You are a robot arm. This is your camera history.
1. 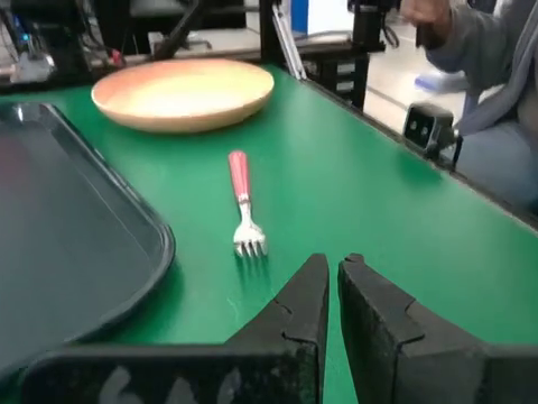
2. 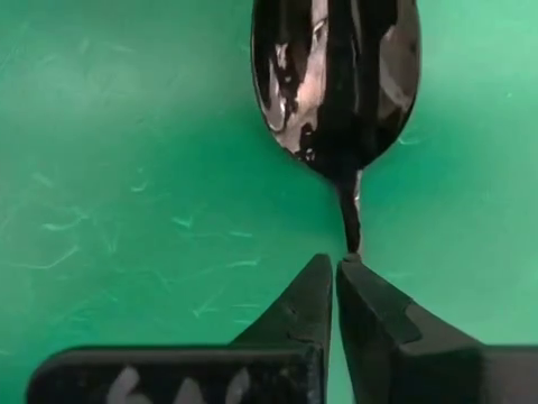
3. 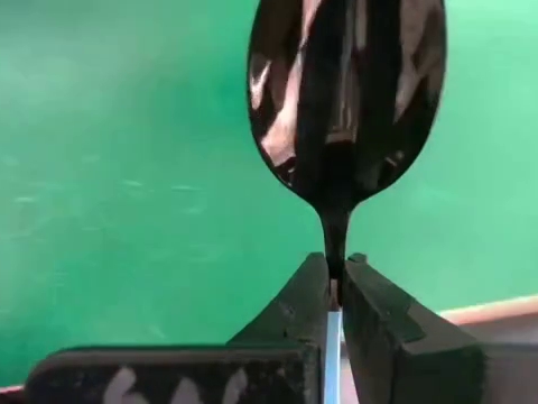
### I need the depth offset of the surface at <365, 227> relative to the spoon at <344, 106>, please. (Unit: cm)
about 10.7 cm

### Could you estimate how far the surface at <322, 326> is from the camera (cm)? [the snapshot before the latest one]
about 6.3 cm

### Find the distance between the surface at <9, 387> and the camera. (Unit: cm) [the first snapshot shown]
about 19.9 cm

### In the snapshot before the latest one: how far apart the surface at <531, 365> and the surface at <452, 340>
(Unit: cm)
about 2.5 cm

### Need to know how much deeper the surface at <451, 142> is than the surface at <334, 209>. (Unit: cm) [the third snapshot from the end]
about 8.1 cm

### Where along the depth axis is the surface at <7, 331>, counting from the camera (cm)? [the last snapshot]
about 21.5 cm

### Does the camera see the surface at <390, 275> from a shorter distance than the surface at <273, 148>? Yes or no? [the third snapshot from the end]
yes

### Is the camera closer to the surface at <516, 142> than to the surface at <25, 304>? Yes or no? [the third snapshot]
yes

